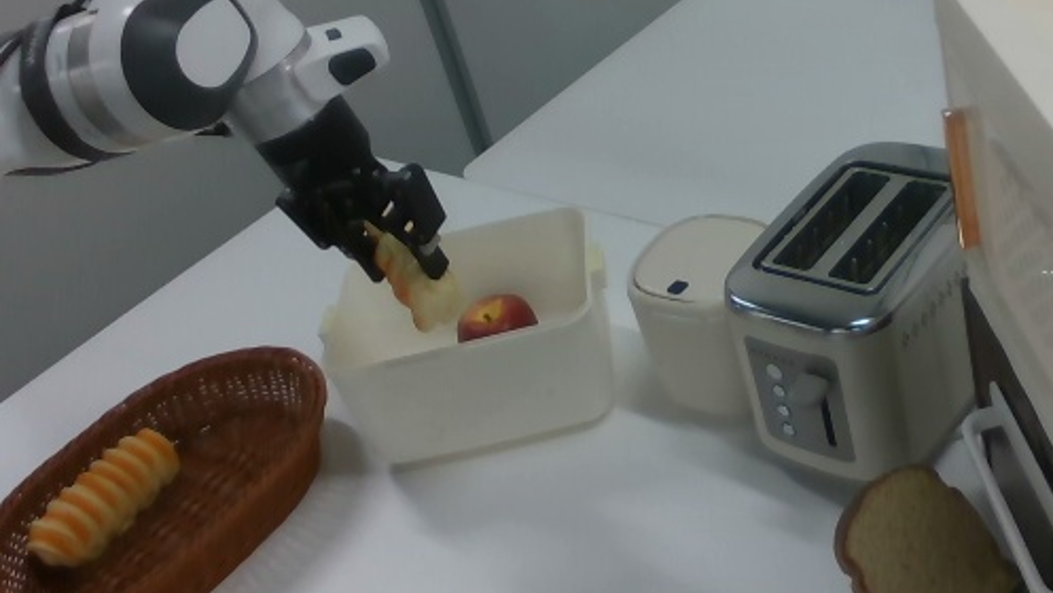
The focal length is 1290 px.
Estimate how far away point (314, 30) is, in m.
0.97
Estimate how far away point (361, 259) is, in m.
1.06
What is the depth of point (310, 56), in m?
0.93
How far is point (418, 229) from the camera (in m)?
1.01
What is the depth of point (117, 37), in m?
0.80
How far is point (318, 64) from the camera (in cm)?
93.2
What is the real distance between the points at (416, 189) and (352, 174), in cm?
5.0
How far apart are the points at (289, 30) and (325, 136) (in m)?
0.08
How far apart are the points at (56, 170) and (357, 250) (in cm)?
25.0
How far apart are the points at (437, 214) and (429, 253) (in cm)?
3.5
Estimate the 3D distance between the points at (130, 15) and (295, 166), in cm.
18.5
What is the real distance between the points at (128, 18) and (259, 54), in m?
0.11
